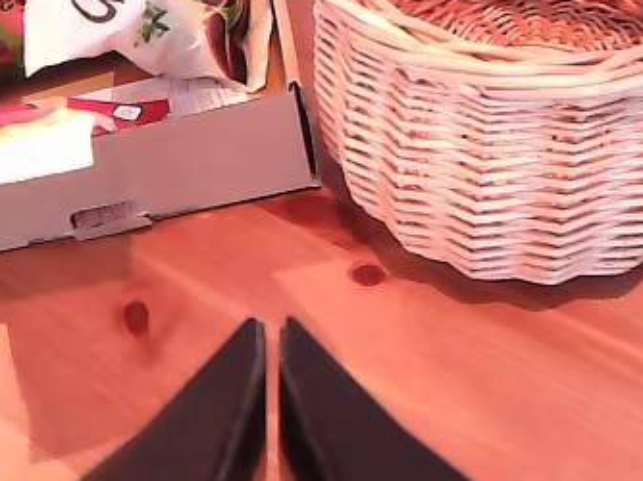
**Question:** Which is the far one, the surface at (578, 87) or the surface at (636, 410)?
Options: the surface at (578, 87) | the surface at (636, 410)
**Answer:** the surface at (636, 410)

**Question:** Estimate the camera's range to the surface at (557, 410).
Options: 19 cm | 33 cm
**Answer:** 33 cm

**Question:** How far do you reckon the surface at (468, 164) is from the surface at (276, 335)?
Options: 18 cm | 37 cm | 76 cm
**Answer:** 18 cm

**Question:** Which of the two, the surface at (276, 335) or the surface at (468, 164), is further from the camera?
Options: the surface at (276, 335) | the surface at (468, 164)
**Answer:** the surface at (468, 164)

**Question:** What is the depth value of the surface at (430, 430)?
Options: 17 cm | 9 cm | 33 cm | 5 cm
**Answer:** 33 cm

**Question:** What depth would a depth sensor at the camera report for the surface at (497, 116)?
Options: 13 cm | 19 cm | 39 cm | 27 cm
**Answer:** 27 cm

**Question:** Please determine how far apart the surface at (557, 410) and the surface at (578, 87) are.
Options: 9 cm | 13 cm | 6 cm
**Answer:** 13 cm

